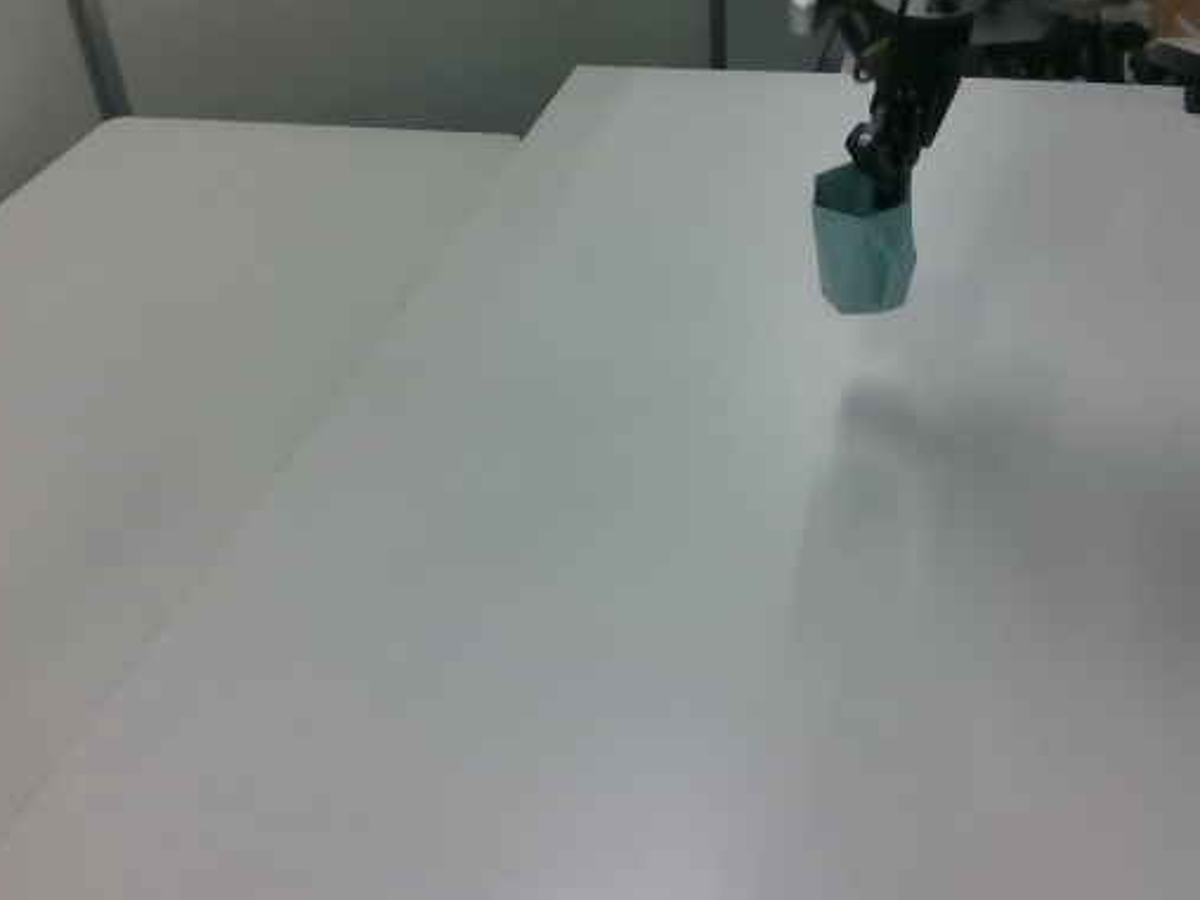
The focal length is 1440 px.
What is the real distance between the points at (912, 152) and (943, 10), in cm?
15.9
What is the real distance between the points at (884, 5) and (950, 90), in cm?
14.3
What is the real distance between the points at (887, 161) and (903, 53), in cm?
9.2
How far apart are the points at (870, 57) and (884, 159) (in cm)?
7.8
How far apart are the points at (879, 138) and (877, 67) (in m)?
0.05
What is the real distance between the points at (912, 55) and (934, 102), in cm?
7.3
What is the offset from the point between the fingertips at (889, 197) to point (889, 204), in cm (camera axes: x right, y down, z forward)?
-0.3, 0.7, -0.9
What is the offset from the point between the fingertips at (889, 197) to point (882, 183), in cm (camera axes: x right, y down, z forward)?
-1.3, -0.7, -2.6
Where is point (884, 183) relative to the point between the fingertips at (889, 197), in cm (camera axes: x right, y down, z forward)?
-1.1, -0.6, -2.8
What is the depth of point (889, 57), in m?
1.06
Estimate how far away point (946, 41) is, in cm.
103.8
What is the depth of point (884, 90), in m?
1.08
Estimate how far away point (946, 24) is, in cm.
104.0
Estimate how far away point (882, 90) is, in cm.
107.9
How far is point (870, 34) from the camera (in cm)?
106.9
